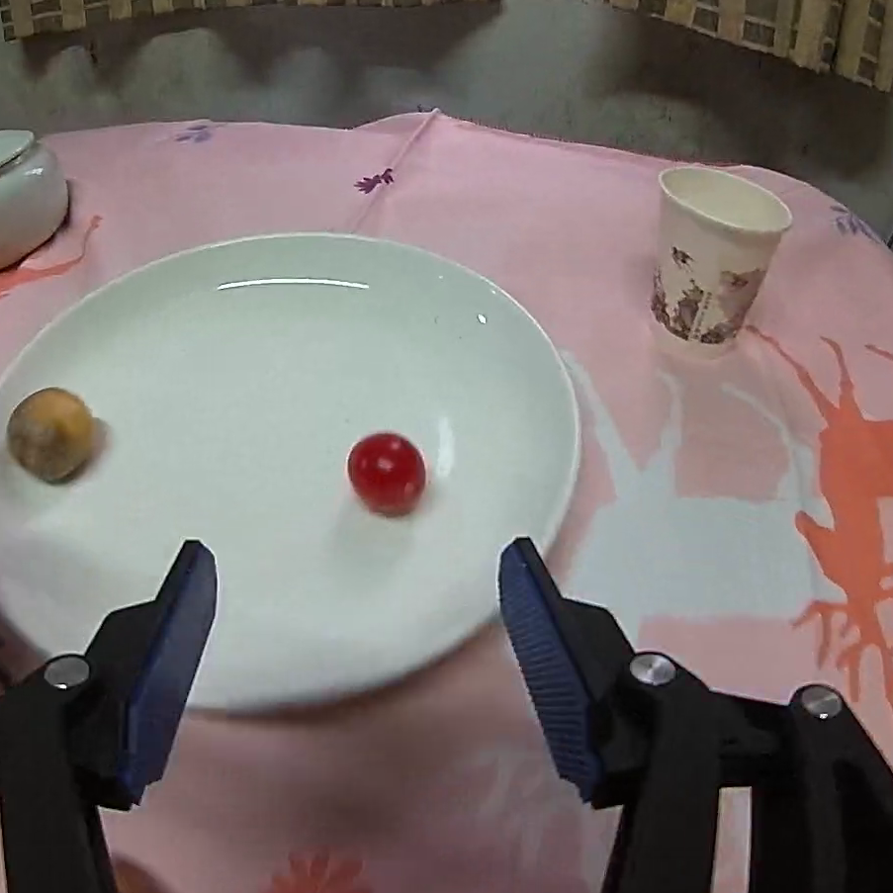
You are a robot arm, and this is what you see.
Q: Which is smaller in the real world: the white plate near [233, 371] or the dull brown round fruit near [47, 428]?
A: the dull brown round fruit
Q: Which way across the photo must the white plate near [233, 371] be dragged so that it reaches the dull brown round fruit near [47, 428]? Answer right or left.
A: left
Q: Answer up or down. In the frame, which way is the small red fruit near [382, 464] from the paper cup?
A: down
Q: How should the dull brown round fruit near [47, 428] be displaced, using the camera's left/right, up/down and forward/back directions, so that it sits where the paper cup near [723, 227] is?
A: 11.4 inches to the right; 3.5 inches up; 0.0 inches forward
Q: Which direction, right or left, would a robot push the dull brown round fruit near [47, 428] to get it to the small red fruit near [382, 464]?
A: right
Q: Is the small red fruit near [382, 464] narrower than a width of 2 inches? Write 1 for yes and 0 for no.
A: 1
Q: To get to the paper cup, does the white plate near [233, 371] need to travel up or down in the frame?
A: up
